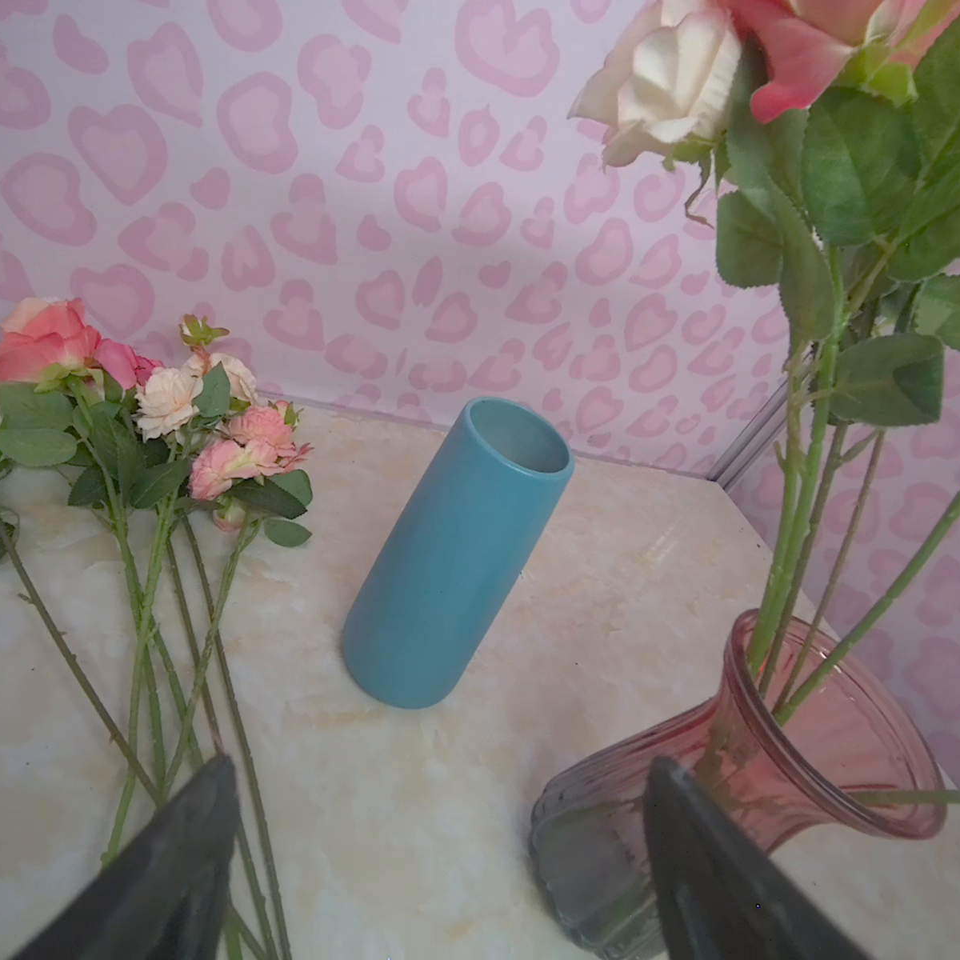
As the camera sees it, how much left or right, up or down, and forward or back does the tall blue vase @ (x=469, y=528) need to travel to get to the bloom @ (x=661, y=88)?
right 63 millimeters; up 158 millimeters; back 108 millimeters

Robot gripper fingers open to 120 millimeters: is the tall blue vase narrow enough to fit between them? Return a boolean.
true

